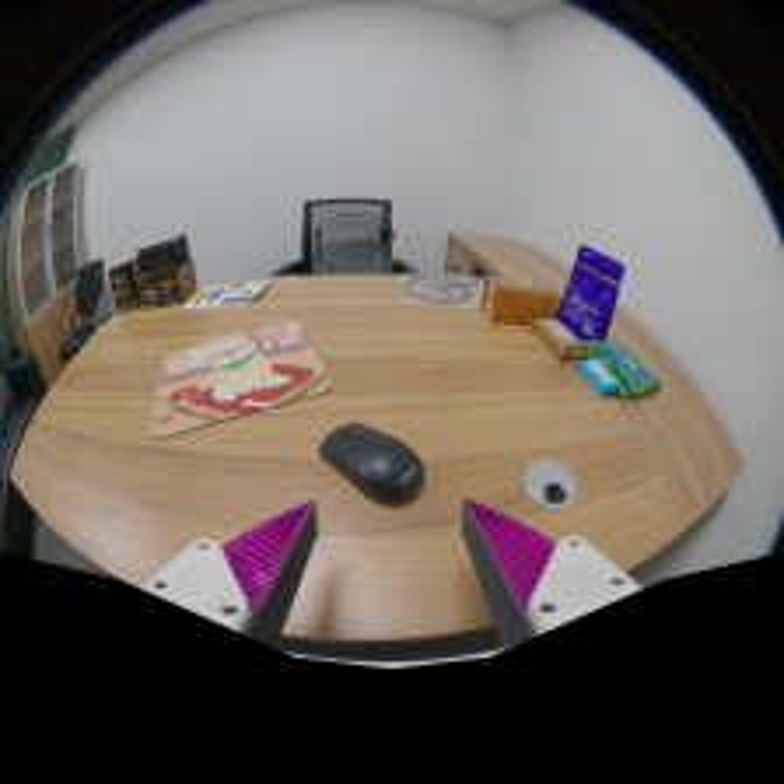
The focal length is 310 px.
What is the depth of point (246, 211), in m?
1.48
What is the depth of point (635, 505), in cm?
25.8
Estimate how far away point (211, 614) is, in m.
0.06
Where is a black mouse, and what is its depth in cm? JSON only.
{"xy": [376, 463], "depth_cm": 27.2}
